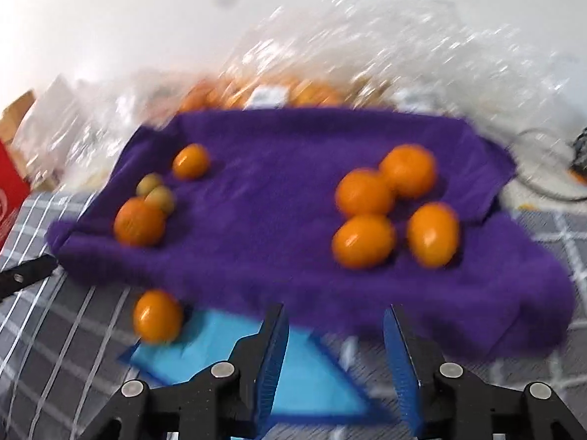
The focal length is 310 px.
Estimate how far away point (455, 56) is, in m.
0.288
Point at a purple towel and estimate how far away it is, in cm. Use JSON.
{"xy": [247, 242], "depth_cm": 21.2}
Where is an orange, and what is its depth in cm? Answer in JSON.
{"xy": [407, 168], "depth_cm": 21.3}
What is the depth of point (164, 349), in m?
0.160
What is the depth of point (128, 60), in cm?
42.5
